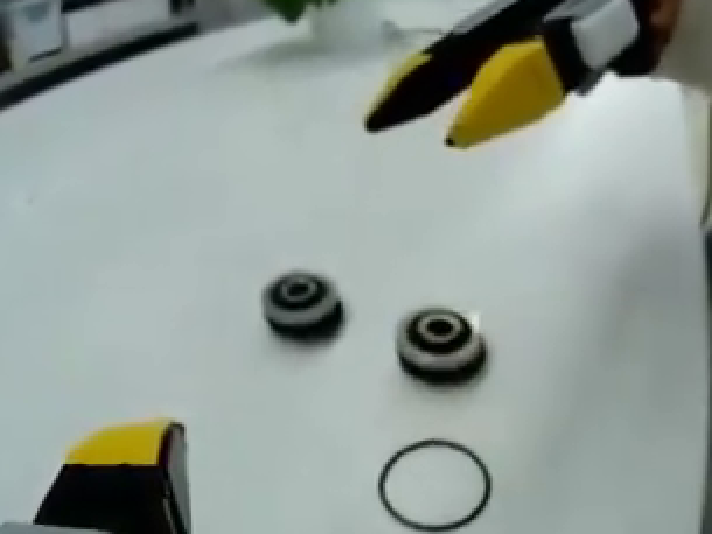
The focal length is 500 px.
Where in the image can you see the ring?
(435, 486)

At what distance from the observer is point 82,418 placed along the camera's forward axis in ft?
0.734

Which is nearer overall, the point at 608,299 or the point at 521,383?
the point at 521,383

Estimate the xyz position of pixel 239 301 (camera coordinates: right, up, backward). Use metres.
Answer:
(-0.070, -0.022, -0.293)

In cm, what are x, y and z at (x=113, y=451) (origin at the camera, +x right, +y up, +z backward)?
(-5.2, -4.0, -9.1)

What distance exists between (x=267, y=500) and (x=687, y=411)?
190mm

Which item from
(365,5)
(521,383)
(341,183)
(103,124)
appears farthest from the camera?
(365,5)

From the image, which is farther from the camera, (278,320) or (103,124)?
(103,124)

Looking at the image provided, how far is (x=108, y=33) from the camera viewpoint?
2.130 m

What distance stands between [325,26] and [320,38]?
2.9 centimetres

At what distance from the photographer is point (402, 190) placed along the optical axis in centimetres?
38.9

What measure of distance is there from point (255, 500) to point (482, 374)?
120 mm

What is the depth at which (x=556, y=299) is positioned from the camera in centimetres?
26.7

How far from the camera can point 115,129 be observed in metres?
0.597

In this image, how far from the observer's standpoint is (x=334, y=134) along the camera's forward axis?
500 millimetres

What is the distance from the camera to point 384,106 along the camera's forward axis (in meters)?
0.219

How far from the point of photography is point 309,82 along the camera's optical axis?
687mm

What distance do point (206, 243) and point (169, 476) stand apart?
275 mm
